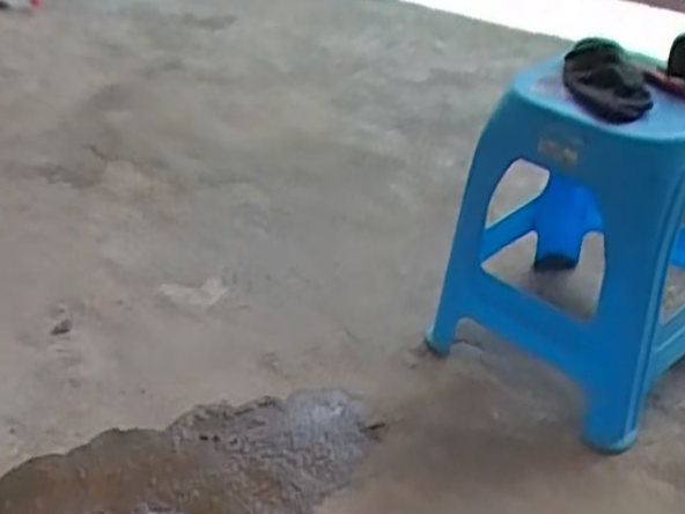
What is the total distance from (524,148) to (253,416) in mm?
526

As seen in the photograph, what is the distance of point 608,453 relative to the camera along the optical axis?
1122 millimetres

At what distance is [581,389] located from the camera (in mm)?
1133

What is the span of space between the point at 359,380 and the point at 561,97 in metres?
0.506

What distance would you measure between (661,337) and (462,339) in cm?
30.6

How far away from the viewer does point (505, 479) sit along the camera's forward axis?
110.3 cm

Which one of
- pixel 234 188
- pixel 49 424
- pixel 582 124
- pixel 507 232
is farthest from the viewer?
pixel 234 188

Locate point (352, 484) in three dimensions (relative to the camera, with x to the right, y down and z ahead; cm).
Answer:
(1.3, 29.4, 111.1)

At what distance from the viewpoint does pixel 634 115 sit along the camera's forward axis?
3.379 ft

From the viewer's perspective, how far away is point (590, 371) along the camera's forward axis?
3.667 ft

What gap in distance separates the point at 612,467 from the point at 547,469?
85 mm

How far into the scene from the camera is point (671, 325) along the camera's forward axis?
111.9 centimetres

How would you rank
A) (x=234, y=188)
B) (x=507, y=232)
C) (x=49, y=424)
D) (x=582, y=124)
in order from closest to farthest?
1. (x=582, y=124)
2. (x=49, y=424)
3. (x=507, y=232)
4. (x=234, y=188)

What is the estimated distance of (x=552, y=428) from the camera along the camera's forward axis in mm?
1173

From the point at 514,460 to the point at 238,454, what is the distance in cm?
36.9

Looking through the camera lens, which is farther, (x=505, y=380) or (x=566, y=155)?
(x=505, y=380)

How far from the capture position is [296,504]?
1.079 metres

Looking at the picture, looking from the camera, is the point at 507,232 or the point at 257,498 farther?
the point at 507,232

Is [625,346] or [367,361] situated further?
[367,361]

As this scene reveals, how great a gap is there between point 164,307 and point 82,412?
220 millimetres

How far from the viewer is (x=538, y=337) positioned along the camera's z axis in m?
1.200

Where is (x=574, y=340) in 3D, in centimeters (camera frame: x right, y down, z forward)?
(31.1, 11.3, 114.1)

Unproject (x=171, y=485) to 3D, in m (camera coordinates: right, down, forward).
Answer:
(-0.220, 0.295, 1.115)
